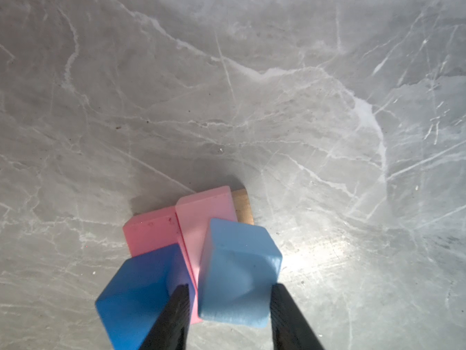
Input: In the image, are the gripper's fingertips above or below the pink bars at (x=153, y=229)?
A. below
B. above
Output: A
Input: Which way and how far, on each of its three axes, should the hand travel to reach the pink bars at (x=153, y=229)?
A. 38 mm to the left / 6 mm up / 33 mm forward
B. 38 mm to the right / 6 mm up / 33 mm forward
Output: A
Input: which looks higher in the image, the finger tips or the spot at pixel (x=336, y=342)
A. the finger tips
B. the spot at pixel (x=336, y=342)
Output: A
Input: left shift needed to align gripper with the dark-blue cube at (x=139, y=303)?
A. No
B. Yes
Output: B
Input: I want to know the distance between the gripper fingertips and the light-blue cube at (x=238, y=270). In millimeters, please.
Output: 13 mm.
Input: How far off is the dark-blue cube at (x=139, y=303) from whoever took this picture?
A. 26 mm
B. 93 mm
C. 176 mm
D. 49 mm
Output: B
